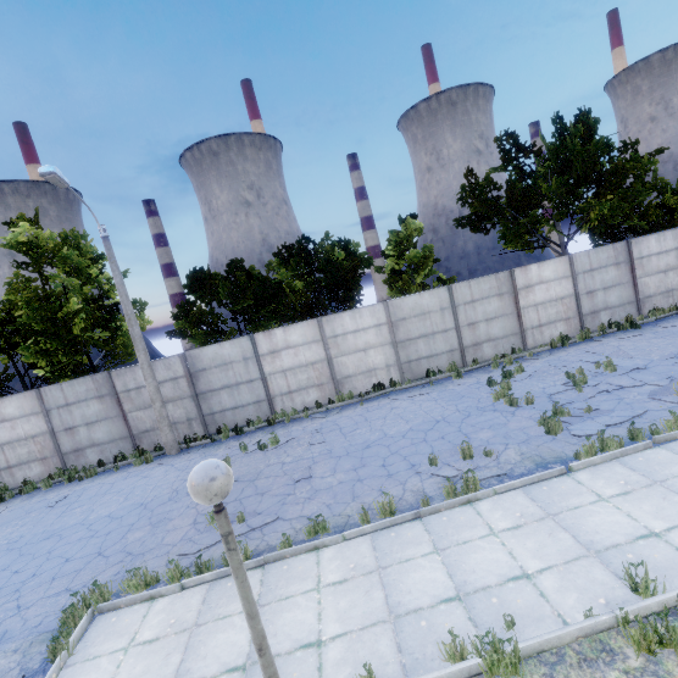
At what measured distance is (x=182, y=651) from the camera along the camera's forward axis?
5.74m

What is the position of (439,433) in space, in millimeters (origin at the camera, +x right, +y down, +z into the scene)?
(2870, 2683, 10892)

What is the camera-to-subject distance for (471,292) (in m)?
16.8

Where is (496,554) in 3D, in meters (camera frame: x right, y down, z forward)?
(2.45, 3.33, 5.89)

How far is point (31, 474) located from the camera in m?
16.5

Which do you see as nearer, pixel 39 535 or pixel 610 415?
pixel 610 415

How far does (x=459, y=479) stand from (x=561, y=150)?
1825 centimetres

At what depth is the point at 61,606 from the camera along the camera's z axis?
7.65m

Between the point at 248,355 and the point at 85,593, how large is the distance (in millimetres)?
9817

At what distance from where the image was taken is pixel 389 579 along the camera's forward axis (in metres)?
5.98

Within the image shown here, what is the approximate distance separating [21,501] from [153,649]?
12418mm

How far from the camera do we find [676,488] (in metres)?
6.20

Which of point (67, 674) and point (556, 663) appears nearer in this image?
point (556, 663)

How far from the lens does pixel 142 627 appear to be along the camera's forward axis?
6475mm

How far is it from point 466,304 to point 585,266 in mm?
5891

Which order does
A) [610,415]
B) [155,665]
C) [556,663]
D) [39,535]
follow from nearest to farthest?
[556,663]
[155,665]
[610,415]
[39,535]

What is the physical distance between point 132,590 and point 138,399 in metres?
10.2

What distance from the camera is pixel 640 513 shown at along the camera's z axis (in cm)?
587

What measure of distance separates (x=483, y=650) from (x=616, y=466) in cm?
492

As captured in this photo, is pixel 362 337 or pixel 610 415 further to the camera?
pixel 362 337

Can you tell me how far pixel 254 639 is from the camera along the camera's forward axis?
9.80 feet

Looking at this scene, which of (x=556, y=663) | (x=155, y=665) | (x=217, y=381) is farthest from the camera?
(x=217, y=381)

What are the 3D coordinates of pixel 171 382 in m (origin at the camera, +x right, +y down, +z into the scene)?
(-6.83, 1.79, 16.36)
